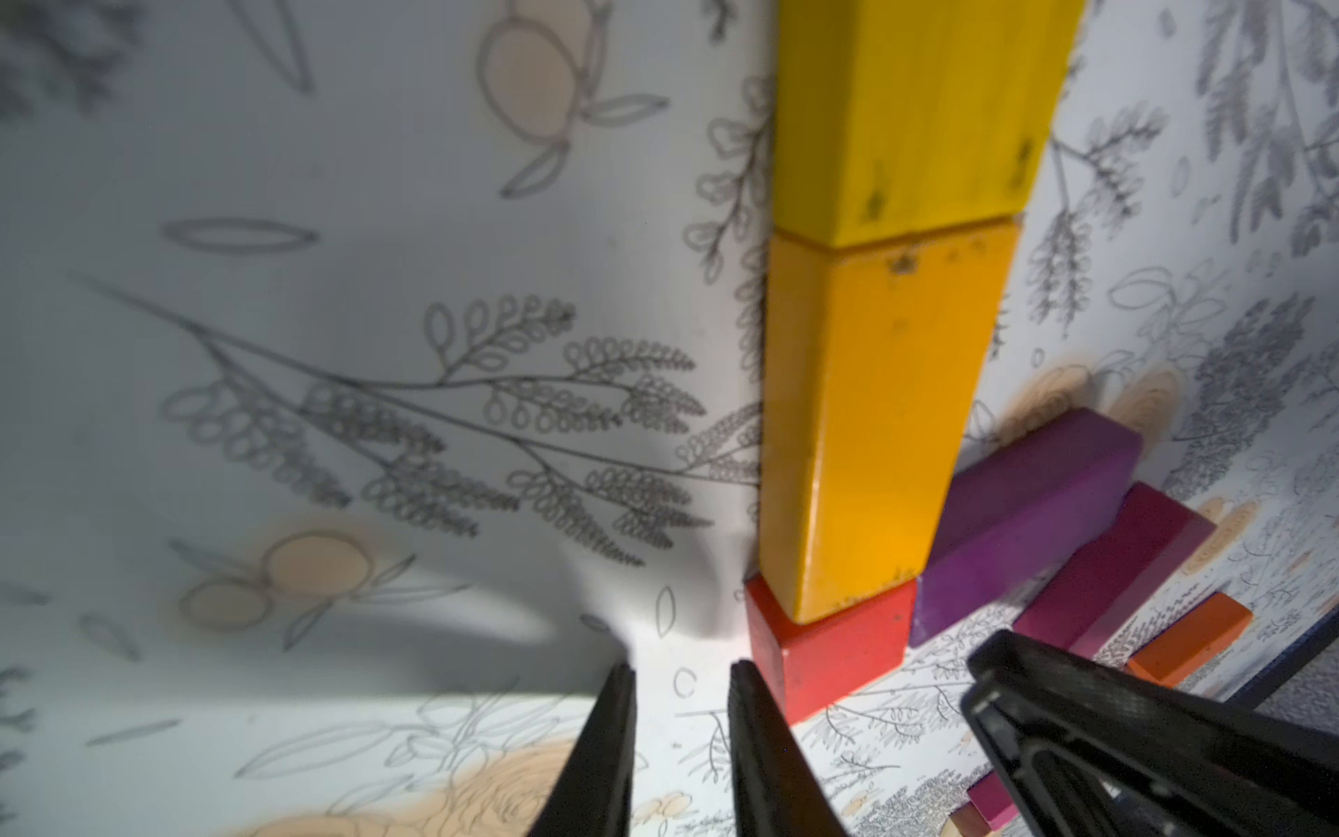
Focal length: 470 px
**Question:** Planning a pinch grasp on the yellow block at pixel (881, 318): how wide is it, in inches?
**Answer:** 1.2 inches.

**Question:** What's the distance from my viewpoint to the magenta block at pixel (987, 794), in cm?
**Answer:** 24.9 centimetres.

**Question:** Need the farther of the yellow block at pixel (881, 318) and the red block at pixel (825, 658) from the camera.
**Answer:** The red block.

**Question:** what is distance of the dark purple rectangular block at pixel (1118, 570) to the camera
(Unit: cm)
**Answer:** 13.9 centimetres.

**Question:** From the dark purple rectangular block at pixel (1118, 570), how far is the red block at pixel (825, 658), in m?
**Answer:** 0.113 metres.

